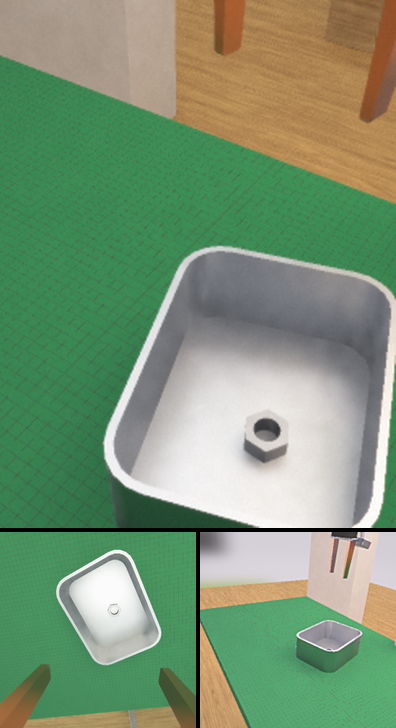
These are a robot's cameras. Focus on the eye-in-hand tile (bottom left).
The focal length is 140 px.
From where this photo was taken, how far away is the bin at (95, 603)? 38.0 centimeters
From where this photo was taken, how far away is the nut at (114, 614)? 37.2 centimeters
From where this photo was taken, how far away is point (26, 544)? 34.8 centimeters
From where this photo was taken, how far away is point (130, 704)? 48.8 centimeters
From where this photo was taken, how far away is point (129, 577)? 35.2 centimeters
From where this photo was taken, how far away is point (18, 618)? 41.3 centimeters
